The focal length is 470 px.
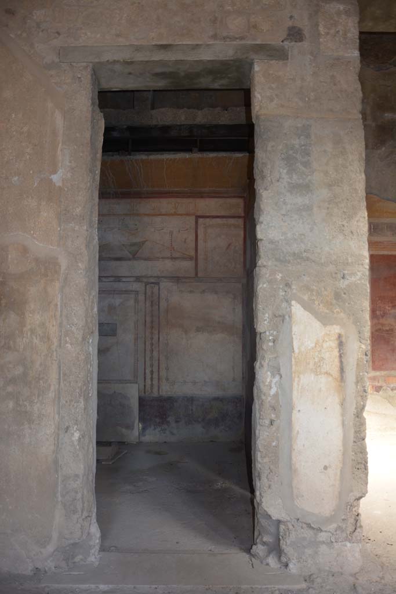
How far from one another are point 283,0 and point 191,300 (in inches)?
124

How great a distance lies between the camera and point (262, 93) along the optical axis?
7.60 feet

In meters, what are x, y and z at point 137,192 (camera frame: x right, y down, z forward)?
(-0.65, -1.13, 5.08)

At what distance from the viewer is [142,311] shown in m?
5.04

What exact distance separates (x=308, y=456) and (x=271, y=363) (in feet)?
1.55

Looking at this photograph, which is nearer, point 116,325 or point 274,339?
point 274,339

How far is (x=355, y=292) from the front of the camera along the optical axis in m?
2.26

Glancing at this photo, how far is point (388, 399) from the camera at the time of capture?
16.8ft

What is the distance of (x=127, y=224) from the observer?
508 centimetres

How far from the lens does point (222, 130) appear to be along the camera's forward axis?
4414 mm

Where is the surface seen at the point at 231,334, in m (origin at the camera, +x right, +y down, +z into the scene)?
(0.35, 0.41, 5.04)

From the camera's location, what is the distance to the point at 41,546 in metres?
2.24

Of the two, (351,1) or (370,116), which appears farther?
(370,116)

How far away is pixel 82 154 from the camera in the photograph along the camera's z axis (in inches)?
92.3

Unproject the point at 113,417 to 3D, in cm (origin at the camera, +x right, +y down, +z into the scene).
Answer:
(-88, 127, 494)

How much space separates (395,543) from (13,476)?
204cm

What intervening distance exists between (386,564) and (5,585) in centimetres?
181

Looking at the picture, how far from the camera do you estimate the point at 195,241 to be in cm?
506

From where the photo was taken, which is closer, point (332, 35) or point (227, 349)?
point (332, 35)

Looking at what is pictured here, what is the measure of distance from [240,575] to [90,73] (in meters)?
2.54

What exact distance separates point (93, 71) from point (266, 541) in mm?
2521
